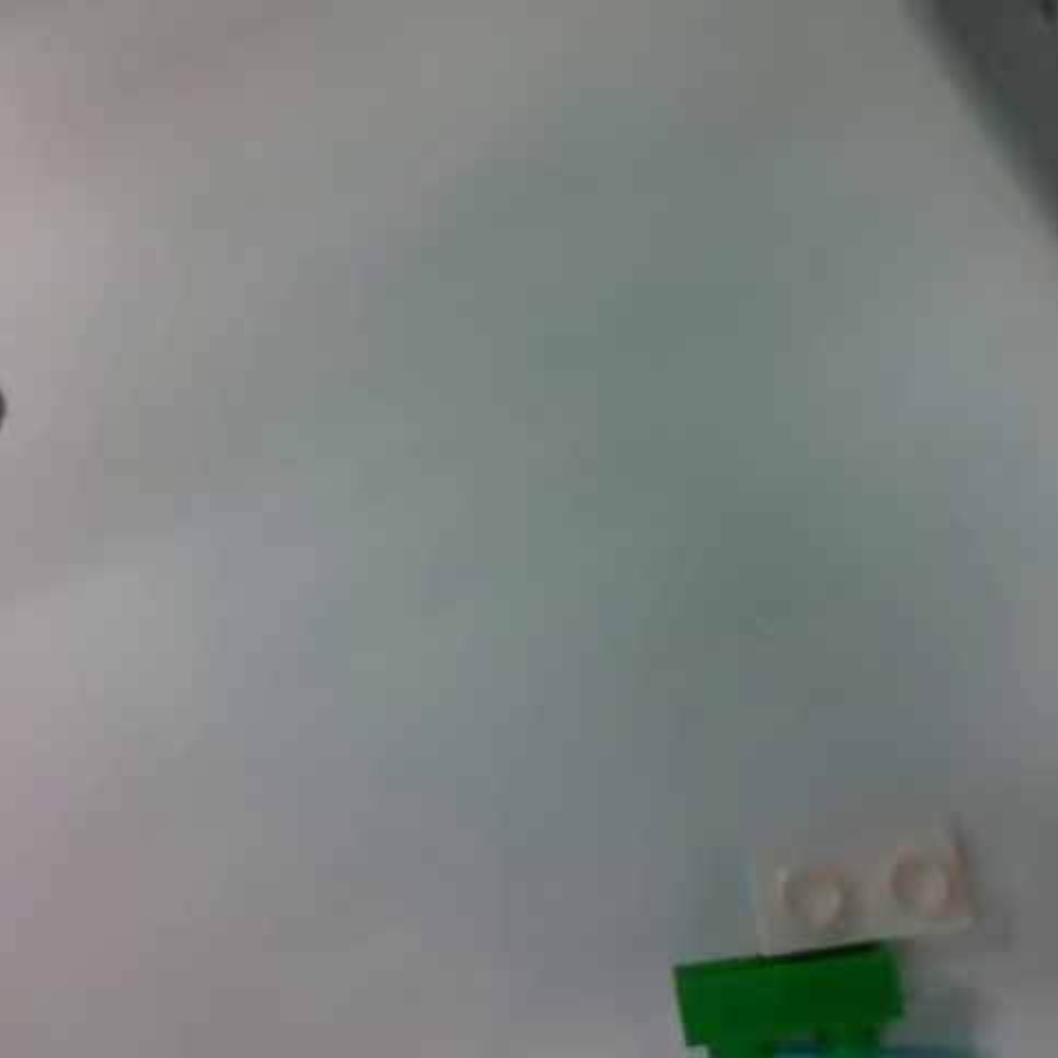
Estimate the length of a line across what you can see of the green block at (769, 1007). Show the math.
Physical size ≈ 3.1 cm
Endpoints: (682, 1016), (900, 996)
Size in pixels = √((900 − 682)² + (1016 − 996)²) = 219 px
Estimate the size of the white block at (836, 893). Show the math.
Physical size ≈ 3.3 cm
Endpoints: (754, 905), (963, 875)
Size in pixels = √((963 − 754)² + (905 − 875)²) = 211 px
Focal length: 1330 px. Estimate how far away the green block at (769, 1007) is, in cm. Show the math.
Depth = focal length × physical size ÷ size in pixels = 1330 × 3.1 ÷ 219 = 18.8 cm
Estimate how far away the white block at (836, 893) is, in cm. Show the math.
Depth = focal length × physical size ÷ size in pixels = 1330 × 3.3 ÷ 211 = 20.8 cm
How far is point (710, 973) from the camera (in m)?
0.195
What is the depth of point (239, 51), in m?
0.242
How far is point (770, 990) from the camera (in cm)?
19.1
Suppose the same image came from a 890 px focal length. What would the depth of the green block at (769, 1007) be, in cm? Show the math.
Depth = focal length × physical size ÷ size in pixels = 890 × 3.1 ÷ 219 = 12.6 cm
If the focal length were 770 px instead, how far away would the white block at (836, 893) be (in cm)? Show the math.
Depth = focal length × physical size ÷ size in pixels = 770 × 3.3 ÷ 211 = 12.0 cm
